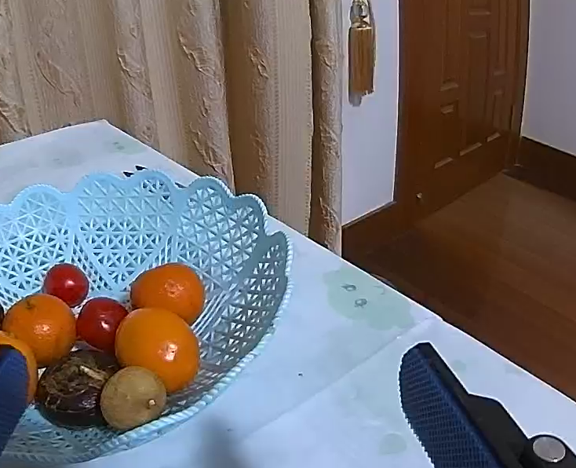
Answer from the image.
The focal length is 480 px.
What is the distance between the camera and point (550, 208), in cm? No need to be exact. 192 cm.
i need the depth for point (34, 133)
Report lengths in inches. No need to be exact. 27 in.
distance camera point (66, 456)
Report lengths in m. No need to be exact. 0.13 m.
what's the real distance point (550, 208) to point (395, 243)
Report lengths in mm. 832 mm.
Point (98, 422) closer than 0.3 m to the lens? Yes.
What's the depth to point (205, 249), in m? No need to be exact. 0.28 m.
